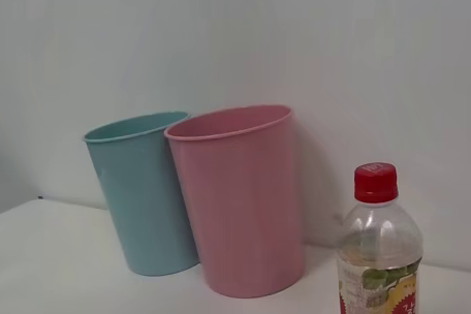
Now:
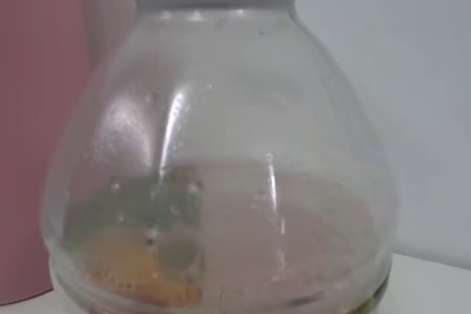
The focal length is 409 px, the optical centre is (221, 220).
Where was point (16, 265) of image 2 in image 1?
[268, 276]
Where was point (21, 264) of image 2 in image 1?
[270, 276]
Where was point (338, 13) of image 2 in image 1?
[422, 149]
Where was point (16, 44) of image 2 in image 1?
[278, 182]
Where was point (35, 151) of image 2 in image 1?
[281, 223]
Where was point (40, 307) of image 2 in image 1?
[278, 297]
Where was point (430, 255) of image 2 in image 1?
out of view
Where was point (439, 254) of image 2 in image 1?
out of view
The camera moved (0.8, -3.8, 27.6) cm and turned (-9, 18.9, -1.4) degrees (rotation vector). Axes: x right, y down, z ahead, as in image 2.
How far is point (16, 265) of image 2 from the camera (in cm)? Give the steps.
Same point in image 1: (268, 276)
Lens distortion: small
Without the rotation = (268, 276) rotated by (9, -18.9, 1.4) degrees = (131, 211)
Parallax in x = 131 - 16 = 115 px
Pixels from centre = 131 - 221 = -90 px
Depth = (focal length × move right - pixels from centre × move ahead) / parallax = (409 × 0.8 - (-90) × 27.6) / 115 = (327.2 - (-2484)) / 115 = 2811.2 / 115 = 24.4 cm
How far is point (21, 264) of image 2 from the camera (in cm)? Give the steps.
Same point in image 1: (270, 276)
Lens distortion: small
Without the rotation = (270, 276) rotated by (9, -18.9, 1.4) degrees = (133, 211)
Parallax in x = 133 - 21 = 112 px
Pixels from centre = 133 - 221 = -88 px
Depth = (focal length × move right - pixels from centre × move ahead) / parallax = (409 × 0.8 - (-88) × 27.6) / 112 = (327.2 - (-2428.8)) / 112 = 2756 / 112 = 24.6 cm
